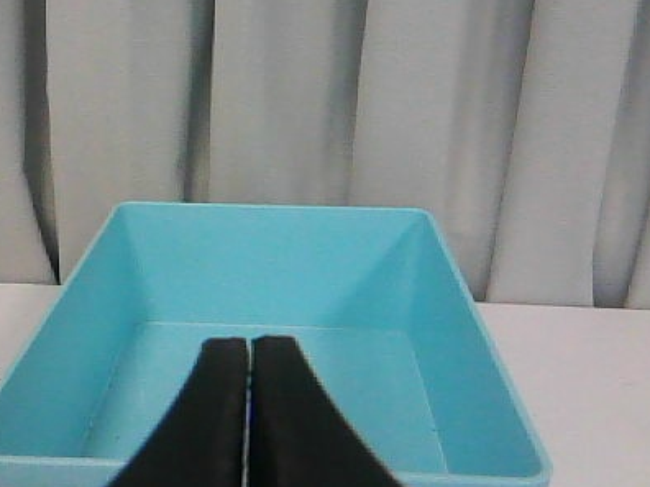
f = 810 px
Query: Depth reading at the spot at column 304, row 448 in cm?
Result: 8.4 centimeters.
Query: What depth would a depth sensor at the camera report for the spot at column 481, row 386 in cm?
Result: 42.7 centimeters.
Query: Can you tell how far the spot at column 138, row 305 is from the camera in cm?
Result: 61.3 centimeters.
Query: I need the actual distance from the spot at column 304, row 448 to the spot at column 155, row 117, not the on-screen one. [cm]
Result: 56.3 centimeters.
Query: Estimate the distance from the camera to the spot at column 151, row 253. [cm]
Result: 60.1 centimeters.
